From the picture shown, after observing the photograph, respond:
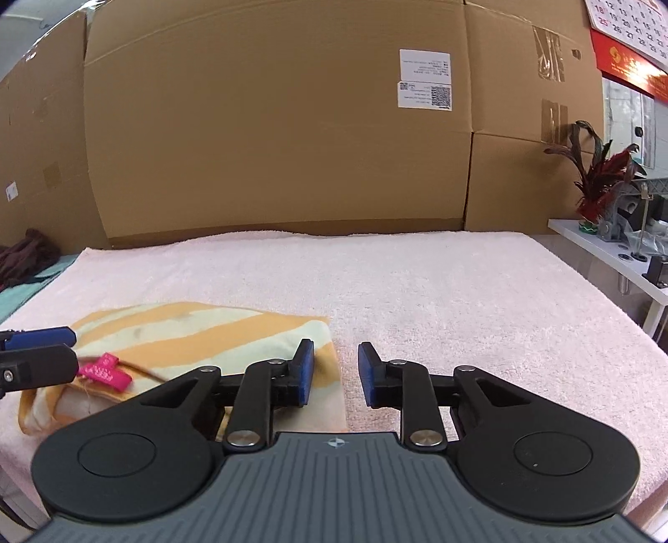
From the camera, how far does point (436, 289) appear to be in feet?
0.971

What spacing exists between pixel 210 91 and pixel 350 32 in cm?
22.2

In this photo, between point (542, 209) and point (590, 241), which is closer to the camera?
point (590, 241)

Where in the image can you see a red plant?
(601,175)

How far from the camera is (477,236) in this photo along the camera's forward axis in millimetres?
420

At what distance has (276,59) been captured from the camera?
0.361m

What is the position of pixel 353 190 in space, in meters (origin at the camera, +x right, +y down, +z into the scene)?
(0.024, -0.126, 0.456)

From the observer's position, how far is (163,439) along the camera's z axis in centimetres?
5.1

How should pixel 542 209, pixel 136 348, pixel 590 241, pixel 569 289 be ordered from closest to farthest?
pixel 136 348 → pixel 569 289 → pixel 590 241 → pixel 542 209

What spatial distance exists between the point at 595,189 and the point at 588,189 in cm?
1.4

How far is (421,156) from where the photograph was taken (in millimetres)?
422

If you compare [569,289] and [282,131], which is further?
[282,131]

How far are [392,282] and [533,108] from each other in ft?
1.238

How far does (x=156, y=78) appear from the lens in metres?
0.362

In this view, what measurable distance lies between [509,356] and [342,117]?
0.368 meters

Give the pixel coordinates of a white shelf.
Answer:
(613, 250)

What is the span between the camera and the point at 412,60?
0.353m

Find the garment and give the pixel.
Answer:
(201, 338)

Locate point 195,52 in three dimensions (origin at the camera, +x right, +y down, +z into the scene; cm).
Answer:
(-21.6, -33.8, 34.8)

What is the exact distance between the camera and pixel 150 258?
1.416ft
